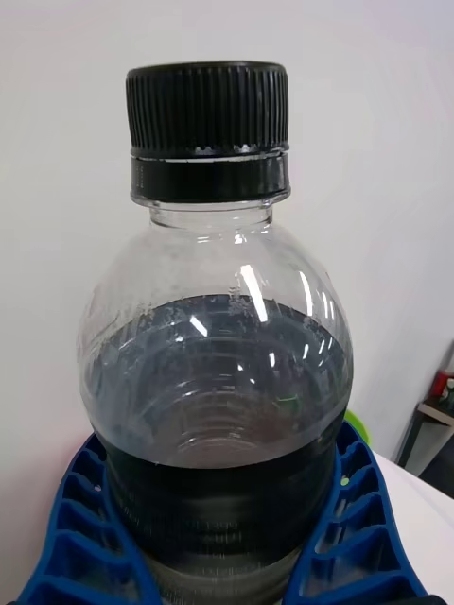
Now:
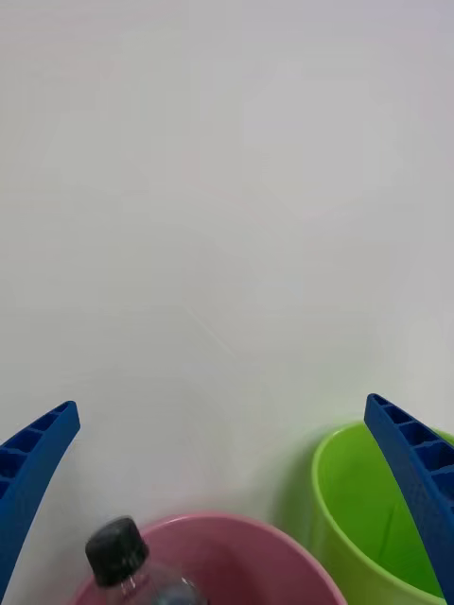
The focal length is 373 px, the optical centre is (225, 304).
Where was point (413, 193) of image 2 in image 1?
[313, 233]
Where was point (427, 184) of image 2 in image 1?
[321, 229]
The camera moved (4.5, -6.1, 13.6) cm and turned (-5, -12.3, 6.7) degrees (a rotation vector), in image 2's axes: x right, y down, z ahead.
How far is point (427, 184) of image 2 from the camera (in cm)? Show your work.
Same point in image 1: (321, 229)
Lens distortion: small
Corrected for the turn = (321, 229) rotated by (5, 12.3, -6.7) degrees = (403, 170)
Shift in x = 403 - 427 = -24 px
Pixels from centre = 403 - 225 = 178 px
Depth = (focal length · move right - pixels from centre · move ahead) / shift = (373 · 4.5 - 178 · 13.6) / (-24) = (1678.5 - 2420.8) / (-24) = -742.3 / (-24) = 30.9 cm
